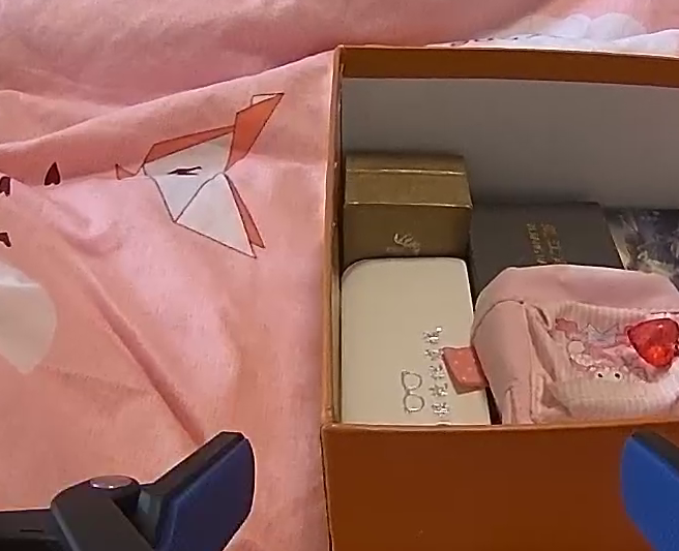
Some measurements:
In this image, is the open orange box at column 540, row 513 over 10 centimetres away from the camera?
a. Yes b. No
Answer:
a
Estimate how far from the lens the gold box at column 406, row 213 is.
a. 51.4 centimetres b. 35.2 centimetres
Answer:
b
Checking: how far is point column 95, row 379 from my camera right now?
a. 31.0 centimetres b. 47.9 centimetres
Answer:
a
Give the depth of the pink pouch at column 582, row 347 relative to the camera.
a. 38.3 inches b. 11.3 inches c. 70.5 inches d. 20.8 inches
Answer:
b
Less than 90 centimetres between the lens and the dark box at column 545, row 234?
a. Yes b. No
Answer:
a
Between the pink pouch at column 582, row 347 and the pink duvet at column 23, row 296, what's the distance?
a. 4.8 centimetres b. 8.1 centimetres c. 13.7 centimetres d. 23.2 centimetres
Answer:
d
